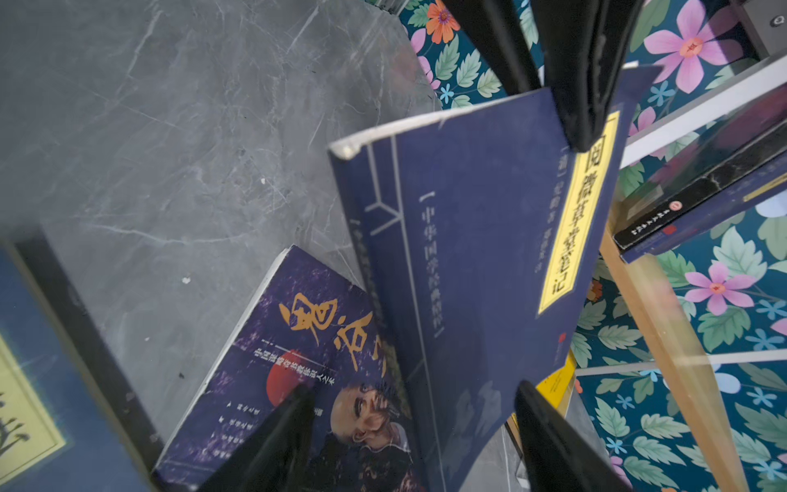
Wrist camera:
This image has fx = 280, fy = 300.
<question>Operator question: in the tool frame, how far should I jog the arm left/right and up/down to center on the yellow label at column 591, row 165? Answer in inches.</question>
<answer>right by 3.0 in, up by 2.4 in</answer>
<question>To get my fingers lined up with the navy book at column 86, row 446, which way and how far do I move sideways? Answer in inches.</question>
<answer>left by 6.3 in</answer>
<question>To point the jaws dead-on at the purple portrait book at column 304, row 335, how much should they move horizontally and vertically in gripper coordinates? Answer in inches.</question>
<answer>left by 3.3 in, down by 3.0 in</answer>
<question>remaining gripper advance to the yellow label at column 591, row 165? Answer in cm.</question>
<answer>5.5 cm</answer>
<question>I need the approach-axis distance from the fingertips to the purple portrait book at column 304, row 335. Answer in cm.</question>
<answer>10.3 cm</answer>
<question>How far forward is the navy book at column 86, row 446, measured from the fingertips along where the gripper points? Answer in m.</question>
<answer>0.020 m</answer>
